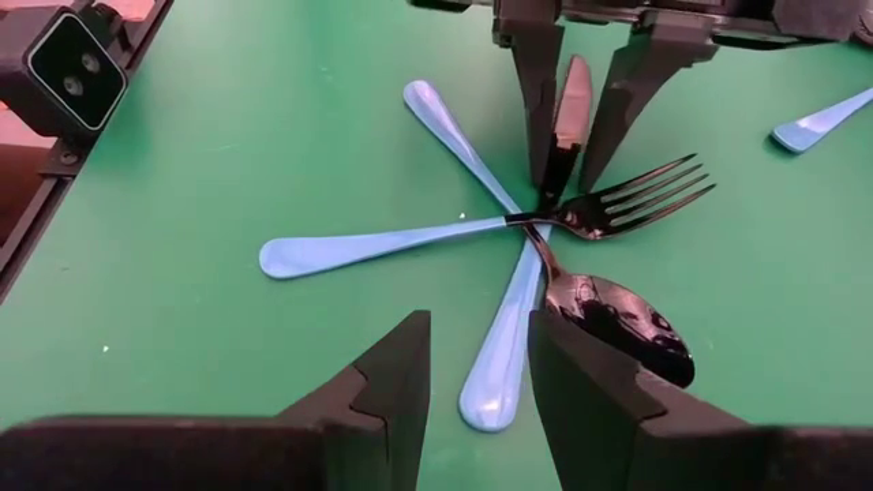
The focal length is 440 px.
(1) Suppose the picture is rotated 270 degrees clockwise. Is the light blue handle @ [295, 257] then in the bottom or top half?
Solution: bottom
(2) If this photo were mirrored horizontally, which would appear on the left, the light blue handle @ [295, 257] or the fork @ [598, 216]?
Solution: the fork
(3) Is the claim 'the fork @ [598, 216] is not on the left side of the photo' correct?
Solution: yes
